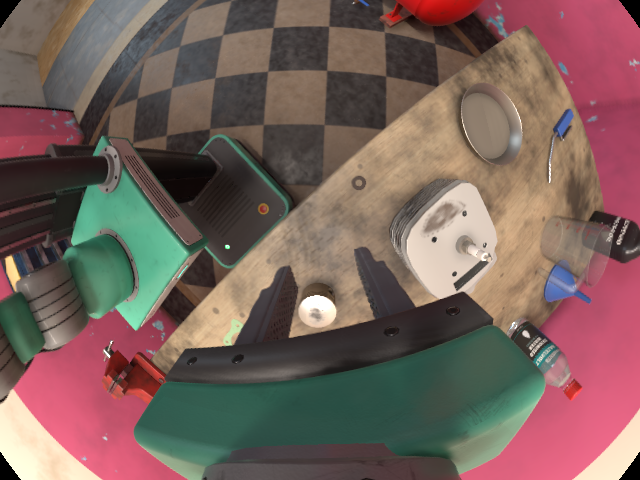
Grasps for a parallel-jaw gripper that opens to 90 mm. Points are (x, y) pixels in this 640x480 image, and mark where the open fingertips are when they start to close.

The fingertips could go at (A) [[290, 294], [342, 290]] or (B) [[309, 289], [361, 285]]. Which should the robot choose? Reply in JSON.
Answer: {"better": "A", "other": "finger_hits_object"}

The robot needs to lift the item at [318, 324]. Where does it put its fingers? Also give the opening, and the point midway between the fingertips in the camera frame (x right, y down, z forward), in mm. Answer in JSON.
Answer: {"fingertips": [[293, 300], [341, 303]], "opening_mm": 76, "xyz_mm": [-3, 98, 352]}

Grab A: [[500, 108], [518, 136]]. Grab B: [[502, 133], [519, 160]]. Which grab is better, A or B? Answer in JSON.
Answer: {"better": "B", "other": "slips"}

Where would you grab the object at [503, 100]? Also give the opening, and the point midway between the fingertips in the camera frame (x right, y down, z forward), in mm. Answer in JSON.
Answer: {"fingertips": [[495, 83], [499, 114]], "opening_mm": 61, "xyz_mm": [307, -244, 263]}

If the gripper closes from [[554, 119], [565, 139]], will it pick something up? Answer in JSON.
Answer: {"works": true}

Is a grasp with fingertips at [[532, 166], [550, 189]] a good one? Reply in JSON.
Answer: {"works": false, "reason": "off_balance"}

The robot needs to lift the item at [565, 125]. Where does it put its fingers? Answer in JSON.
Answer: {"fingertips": [[551, 115], [568, 142]]}

